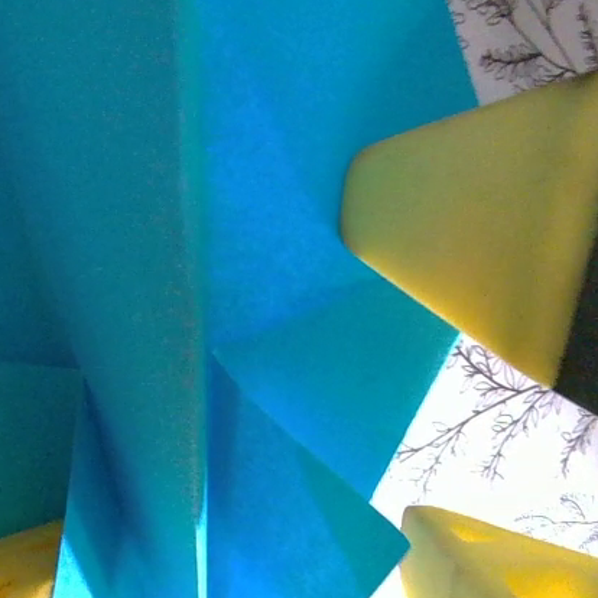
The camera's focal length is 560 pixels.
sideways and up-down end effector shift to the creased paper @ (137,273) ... Left: 1.6 cm and up: 4.5 cm.
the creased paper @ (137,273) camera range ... 7.7 cm.
